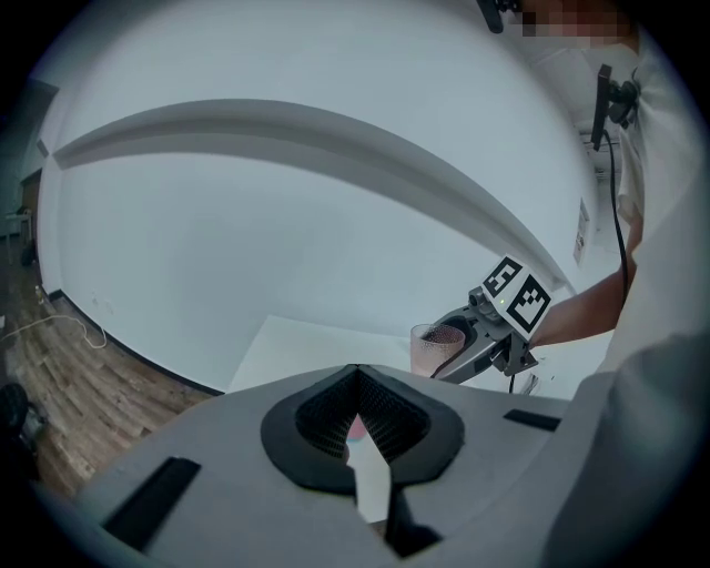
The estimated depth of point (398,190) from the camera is 60.7 centimeters.
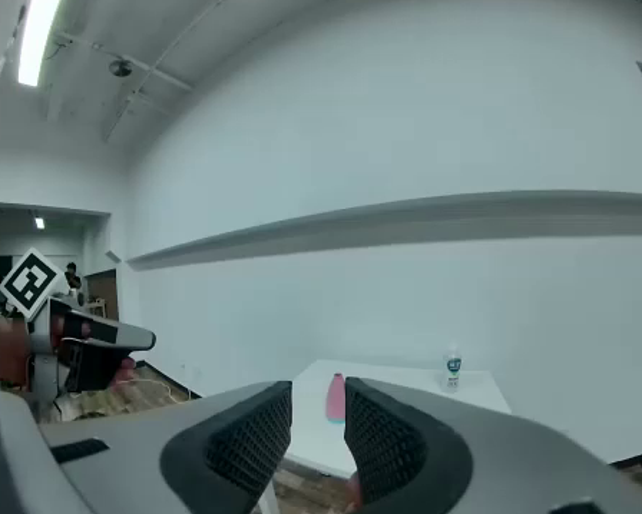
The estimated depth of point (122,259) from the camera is 243.0 centimeters.
